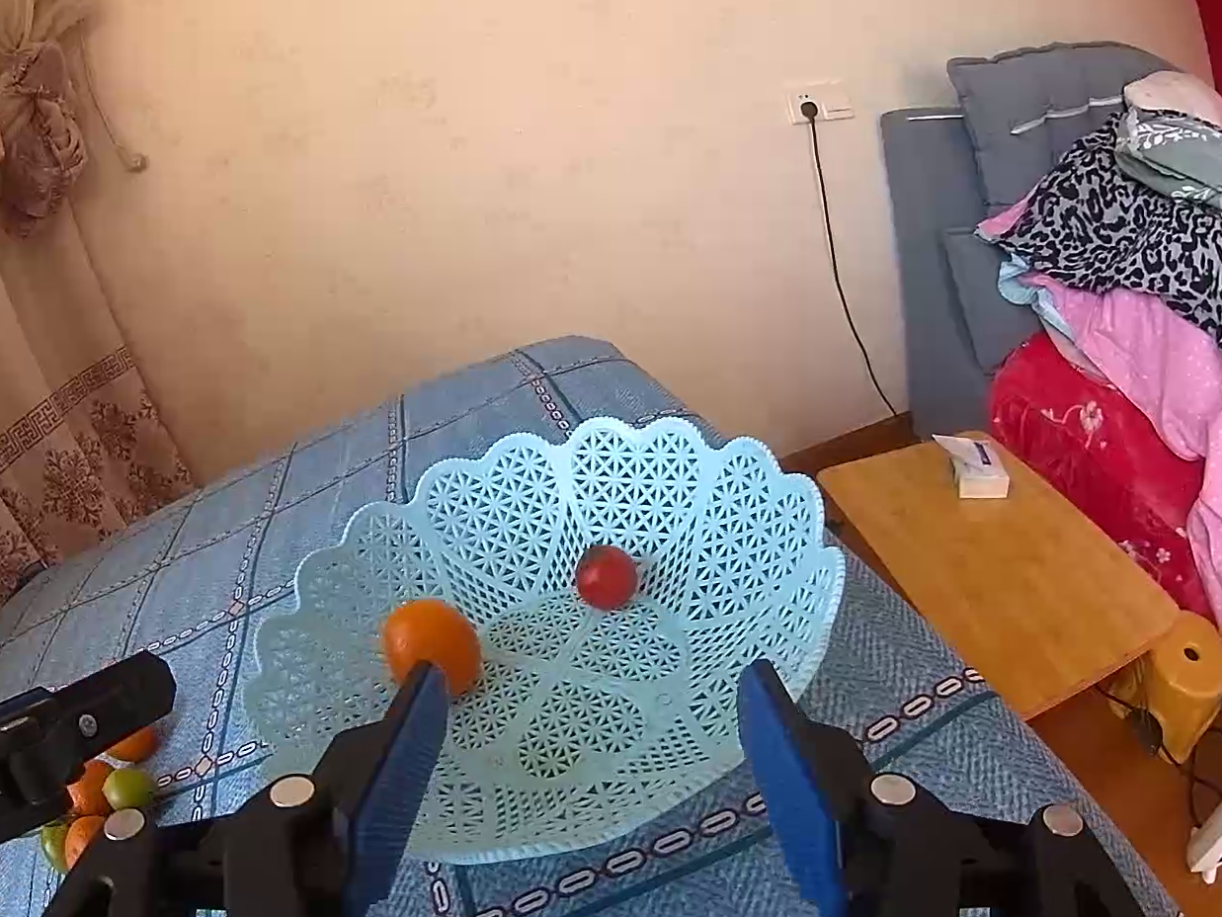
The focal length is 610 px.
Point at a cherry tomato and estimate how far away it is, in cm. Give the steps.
Position in the image: (607, 577)
Endpoints: (578, 564), (636, 593)
Size in pixels = sqrt((636 - 578)**2 + (593 - 564)**2) = 65 px
True size ~ 2.8 cm
Distance from the camera = focal length * true size / size in pixels = 610 * 2.8 / 65 = 26.3 cm
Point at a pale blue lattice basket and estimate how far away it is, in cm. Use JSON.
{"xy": [624, 486], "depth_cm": 28.5}
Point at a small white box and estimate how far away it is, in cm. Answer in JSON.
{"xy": [980, 466], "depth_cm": 85.5}
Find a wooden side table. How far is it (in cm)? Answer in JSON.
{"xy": [1039, 605], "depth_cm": 66.7}
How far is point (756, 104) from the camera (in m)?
1.010
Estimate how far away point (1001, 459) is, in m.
0.910
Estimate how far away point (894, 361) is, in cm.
139.9
